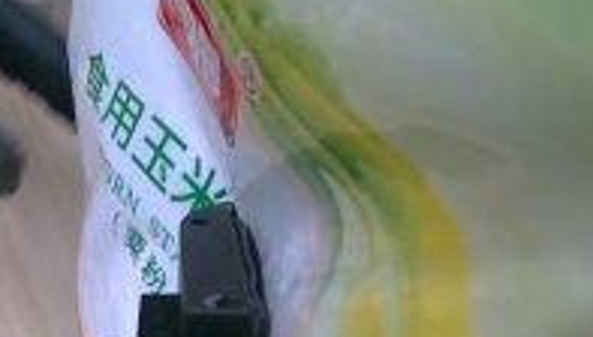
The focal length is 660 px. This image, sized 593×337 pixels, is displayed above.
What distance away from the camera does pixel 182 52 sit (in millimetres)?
119

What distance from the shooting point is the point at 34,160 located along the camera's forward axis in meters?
0.272

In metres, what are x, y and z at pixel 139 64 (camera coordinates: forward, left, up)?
(0.130, 0.032, 0.021)

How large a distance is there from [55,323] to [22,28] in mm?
109

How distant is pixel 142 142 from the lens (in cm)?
13.2

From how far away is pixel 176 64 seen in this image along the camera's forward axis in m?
0.122

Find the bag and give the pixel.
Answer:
[474, 118]

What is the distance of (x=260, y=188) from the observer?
0.313ft

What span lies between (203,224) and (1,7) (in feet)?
0.343

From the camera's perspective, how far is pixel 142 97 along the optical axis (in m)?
0.131

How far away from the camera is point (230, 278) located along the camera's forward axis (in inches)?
3.29

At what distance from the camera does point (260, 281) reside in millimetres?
88

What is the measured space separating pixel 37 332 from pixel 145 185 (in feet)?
0.386

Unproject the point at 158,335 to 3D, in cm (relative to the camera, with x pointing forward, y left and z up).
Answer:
(8.3, 1.8, -2.2)
